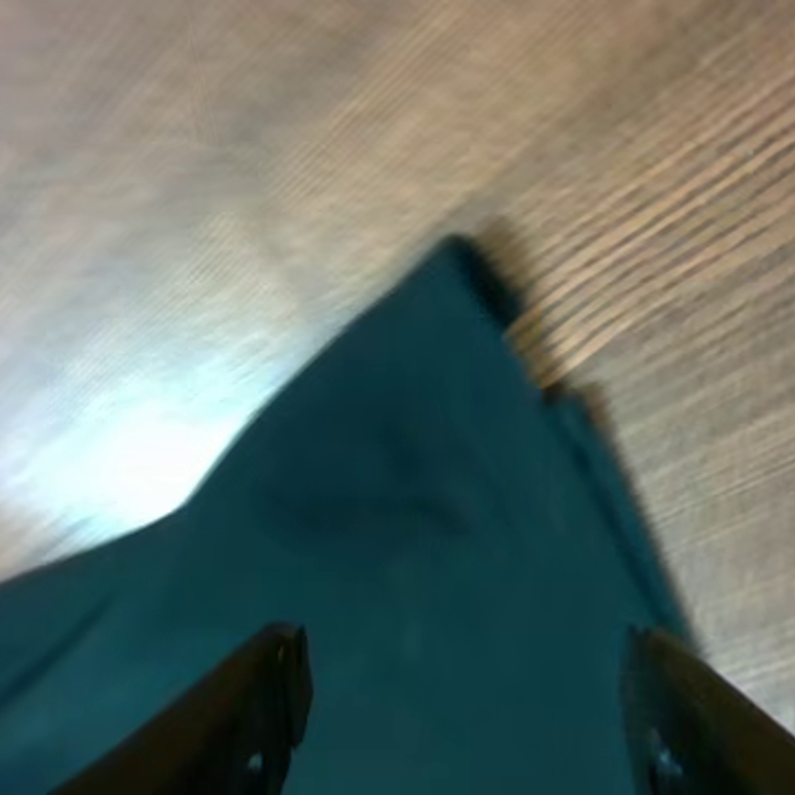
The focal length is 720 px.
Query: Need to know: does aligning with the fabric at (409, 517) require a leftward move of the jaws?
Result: Yes
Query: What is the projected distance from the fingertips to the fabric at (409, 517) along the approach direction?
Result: About 9.2 centimeters
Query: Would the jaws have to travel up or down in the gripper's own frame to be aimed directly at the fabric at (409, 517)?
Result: Down
